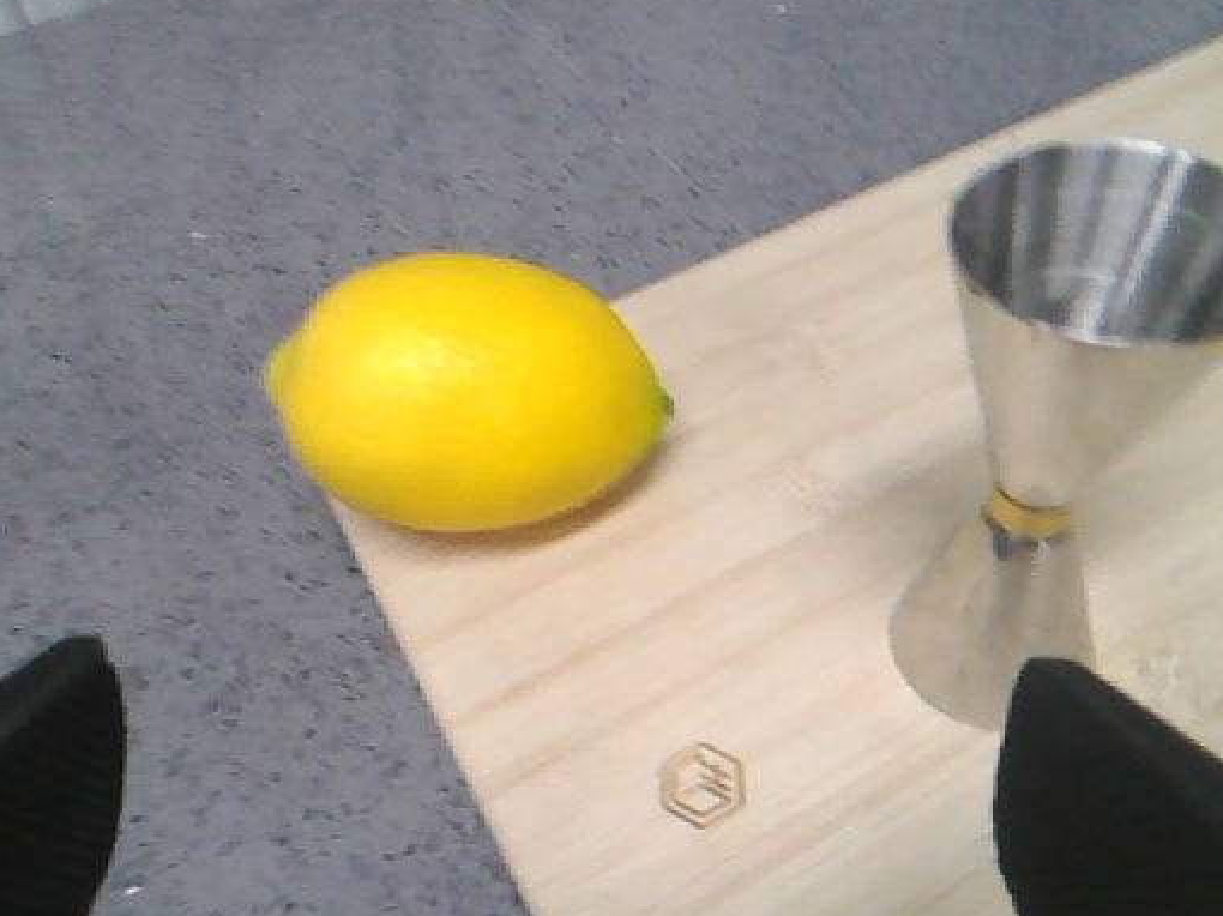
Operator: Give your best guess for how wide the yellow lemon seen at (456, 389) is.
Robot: 77 mm
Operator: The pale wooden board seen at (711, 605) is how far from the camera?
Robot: 267 mm
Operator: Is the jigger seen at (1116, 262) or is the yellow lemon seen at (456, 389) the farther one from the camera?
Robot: the yellow lemon
